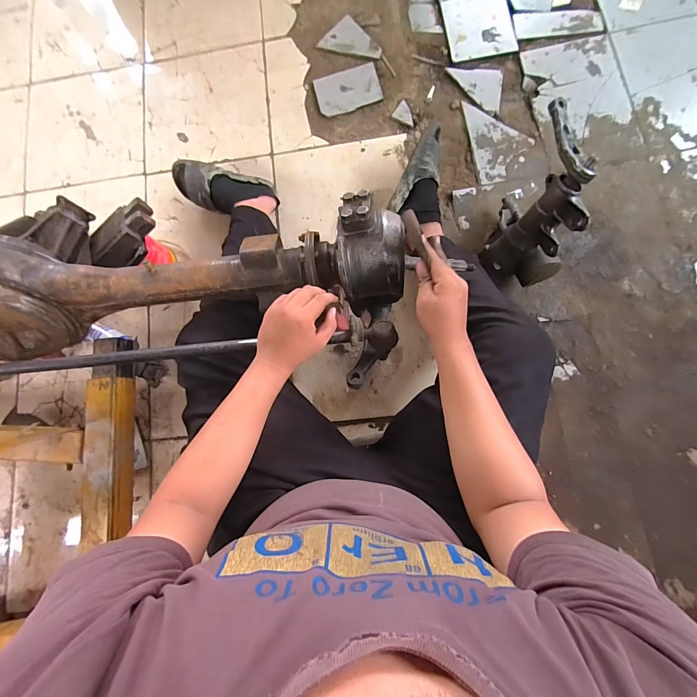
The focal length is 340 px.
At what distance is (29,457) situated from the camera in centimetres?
76.1

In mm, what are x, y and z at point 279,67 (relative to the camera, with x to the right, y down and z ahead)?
(-202, -821, 996)

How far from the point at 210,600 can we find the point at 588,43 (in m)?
1.377

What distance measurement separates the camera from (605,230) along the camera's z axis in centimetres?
85.4

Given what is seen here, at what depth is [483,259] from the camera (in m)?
0.843

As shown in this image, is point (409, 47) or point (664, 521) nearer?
point (664, 521)

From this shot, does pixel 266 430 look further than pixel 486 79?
No

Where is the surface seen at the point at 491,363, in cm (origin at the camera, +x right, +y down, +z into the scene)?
(24.3, 2.5, 58.1)

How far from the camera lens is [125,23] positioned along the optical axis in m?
1.052

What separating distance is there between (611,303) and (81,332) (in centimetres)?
121.2

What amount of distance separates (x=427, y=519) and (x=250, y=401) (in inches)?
11.26

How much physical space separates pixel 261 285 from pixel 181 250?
0.511 m

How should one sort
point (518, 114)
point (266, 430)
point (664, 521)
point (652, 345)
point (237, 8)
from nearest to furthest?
point (266, 430)
point (664, 521)
point (652, 345)
point (518, 114)
point (237, 8)

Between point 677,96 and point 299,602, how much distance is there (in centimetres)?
131.9

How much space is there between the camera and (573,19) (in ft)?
2.948

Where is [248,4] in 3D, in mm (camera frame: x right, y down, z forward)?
(-298, -1022, 1013)

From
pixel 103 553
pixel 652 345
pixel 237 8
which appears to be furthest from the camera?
pixel 237 8

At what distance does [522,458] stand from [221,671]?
407 mm

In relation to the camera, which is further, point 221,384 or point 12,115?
point 12,115

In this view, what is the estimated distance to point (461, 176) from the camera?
0.926m

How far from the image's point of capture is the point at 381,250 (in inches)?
21.56

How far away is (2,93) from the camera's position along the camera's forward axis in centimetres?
104.1

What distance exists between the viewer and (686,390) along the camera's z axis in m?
0.798
